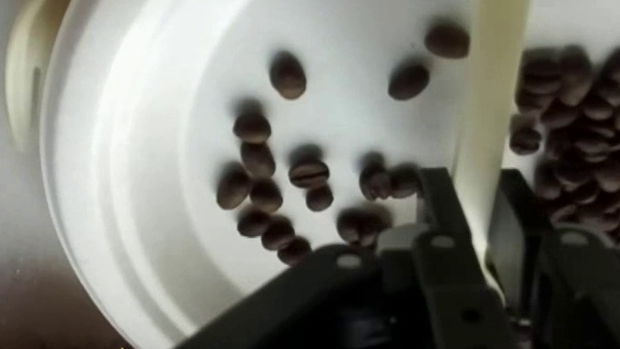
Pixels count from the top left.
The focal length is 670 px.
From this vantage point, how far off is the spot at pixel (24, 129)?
17.1cm.

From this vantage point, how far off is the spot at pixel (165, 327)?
19.9cm.

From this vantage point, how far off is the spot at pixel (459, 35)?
15.1cm.

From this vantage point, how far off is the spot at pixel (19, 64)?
16.0cm.

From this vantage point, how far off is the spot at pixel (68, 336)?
22.0cm.

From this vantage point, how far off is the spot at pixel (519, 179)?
15.7cm.

